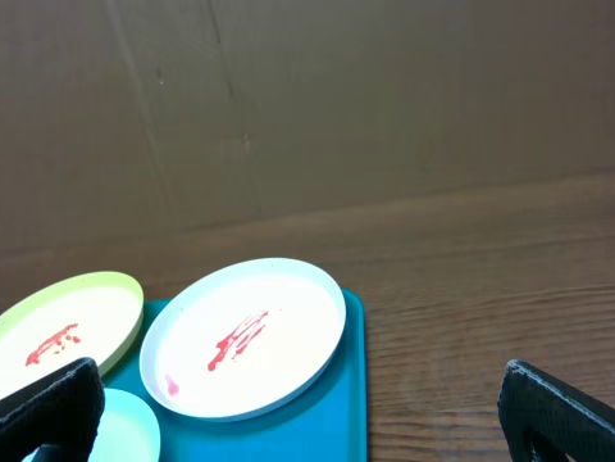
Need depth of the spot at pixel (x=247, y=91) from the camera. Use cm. 57.5 cm.
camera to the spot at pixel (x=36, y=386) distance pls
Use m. 0.075 m.
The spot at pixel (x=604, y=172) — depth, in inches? 21.9 in.
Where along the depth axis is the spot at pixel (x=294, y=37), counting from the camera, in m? 0.539 m.
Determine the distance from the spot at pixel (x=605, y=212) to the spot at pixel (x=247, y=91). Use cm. 46.3 cm.
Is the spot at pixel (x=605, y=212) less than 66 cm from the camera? Yes.
